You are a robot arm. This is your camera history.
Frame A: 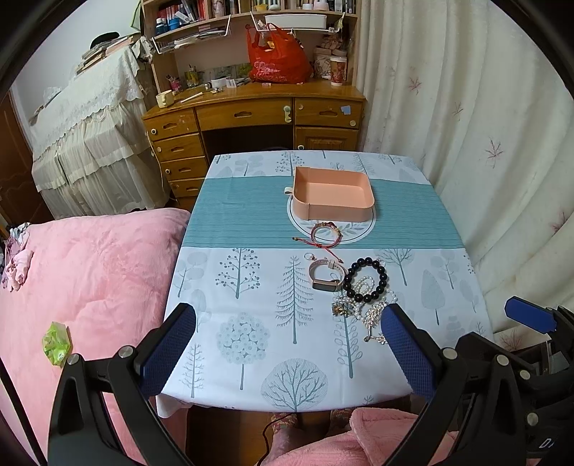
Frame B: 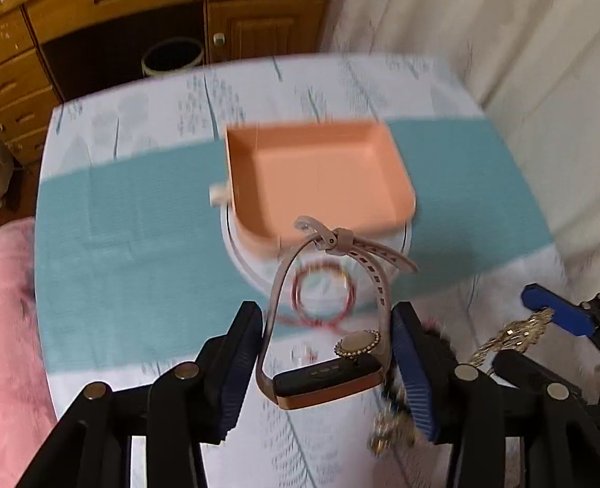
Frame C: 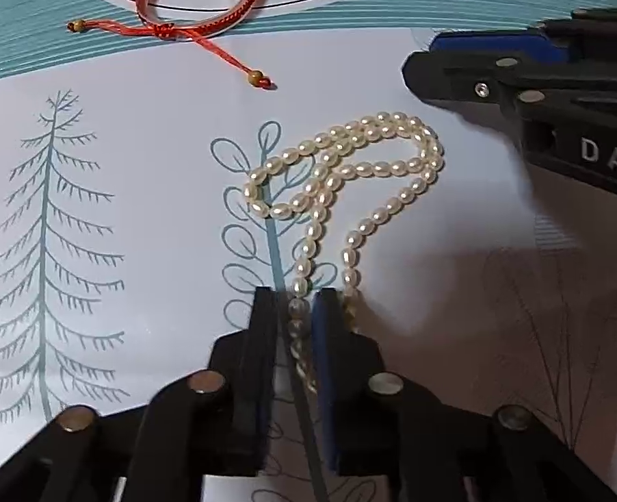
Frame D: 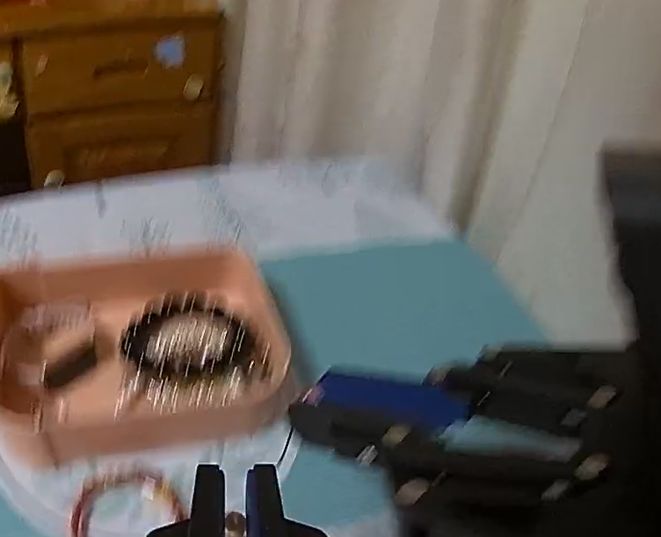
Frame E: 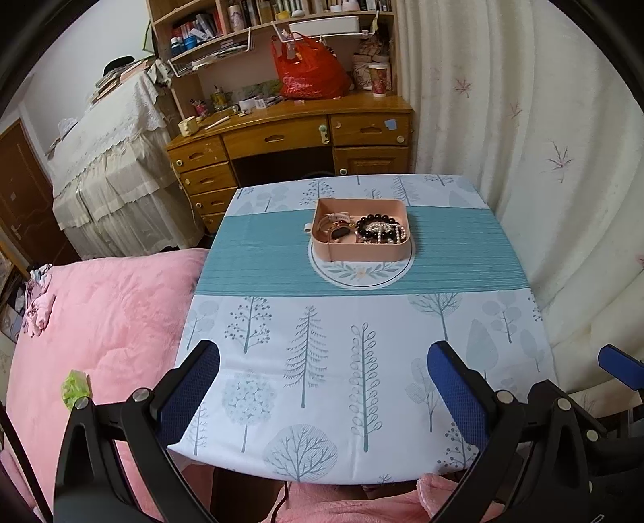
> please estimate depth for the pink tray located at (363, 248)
413 millimeters
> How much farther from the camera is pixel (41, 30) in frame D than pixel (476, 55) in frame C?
593 millimeters
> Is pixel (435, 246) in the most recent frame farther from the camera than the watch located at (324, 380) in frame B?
yes
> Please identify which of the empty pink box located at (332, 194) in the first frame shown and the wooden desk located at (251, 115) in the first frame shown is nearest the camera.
the empty pink box
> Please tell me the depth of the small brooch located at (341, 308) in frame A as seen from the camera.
352 millimeters
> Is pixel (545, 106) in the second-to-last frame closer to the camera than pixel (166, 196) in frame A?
yes
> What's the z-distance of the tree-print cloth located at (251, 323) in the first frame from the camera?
346 millimeters
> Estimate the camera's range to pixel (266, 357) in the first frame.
311 millimeters
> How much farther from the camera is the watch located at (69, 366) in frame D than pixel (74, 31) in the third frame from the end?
138 millimeters
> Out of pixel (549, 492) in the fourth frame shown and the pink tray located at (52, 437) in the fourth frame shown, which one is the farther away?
the pink tray located at (52, 437) in the fourth frame shown
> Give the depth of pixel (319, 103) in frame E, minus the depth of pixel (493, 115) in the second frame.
474 millimeters
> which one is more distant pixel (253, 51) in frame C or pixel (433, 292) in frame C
pixel (253, 51) in frame C
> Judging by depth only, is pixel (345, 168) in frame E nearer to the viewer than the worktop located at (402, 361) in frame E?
no
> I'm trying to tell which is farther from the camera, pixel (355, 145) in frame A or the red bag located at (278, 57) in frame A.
pixel (355, 145) in frame A
